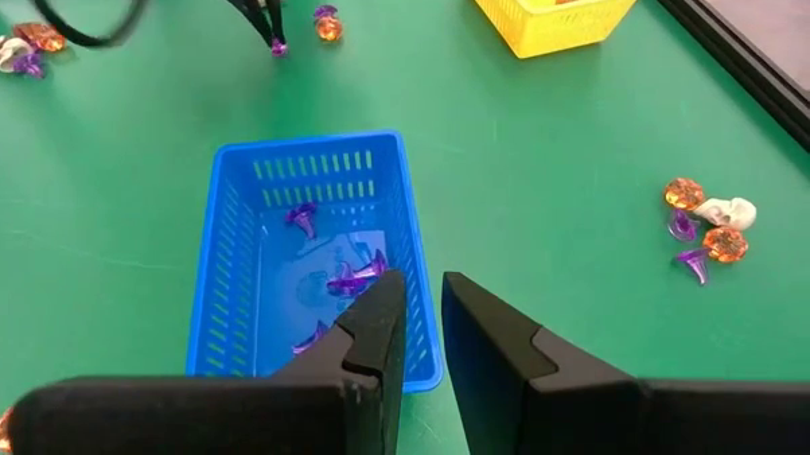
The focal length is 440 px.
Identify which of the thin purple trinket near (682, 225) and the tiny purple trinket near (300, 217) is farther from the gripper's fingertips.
the thin purple trinket
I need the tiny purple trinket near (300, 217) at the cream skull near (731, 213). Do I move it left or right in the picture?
right
